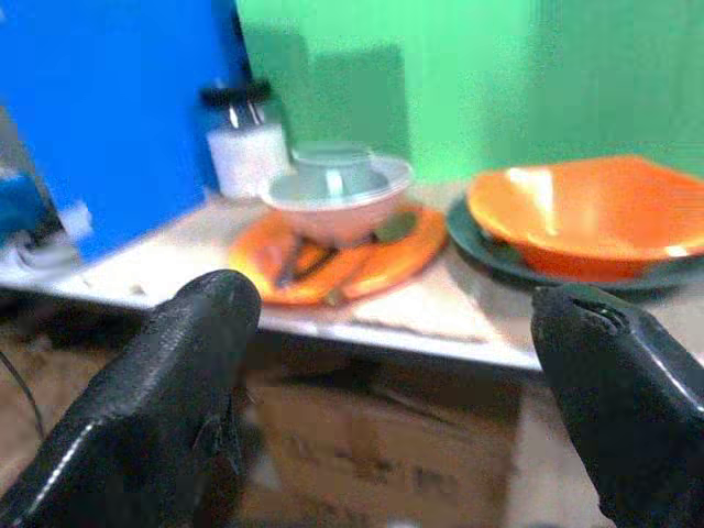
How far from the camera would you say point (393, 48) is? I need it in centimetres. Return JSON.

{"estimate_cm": 51.6}

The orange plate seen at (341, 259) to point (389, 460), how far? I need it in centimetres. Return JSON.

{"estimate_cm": 25.6}

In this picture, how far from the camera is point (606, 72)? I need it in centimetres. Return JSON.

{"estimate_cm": 45.2}

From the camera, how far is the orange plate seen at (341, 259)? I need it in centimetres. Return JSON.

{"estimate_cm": 40.6}

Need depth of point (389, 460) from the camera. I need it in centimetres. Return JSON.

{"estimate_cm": 51.1}

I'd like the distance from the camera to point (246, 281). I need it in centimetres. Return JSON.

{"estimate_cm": 9.4}

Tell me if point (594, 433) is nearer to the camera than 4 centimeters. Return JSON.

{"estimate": false}

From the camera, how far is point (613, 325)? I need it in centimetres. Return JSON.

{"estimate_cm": 7.4}

